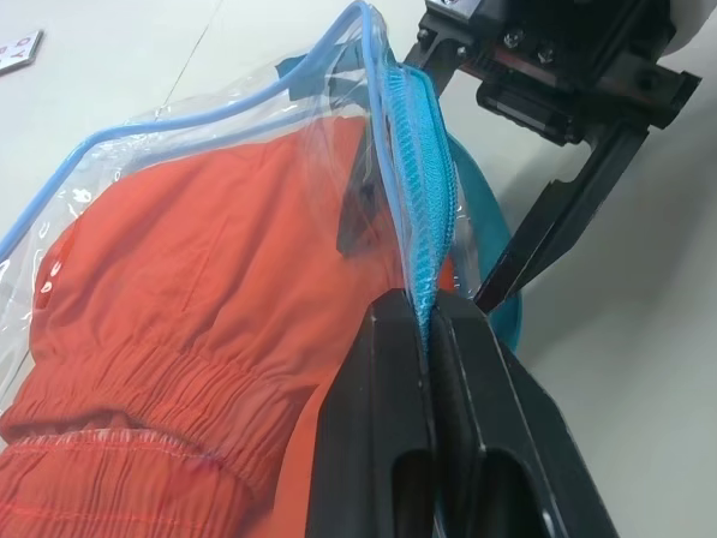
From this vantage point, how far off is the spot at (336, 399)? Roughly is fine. 6 cm
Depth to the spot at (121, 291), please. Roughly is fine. 18 cm
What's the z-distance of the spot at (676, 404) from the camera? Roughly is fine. 14 cm
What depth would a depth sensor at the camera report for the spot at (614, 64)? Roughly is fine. 13 cm
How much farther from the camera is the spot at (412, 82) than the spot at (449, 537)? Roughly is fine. 6 cm
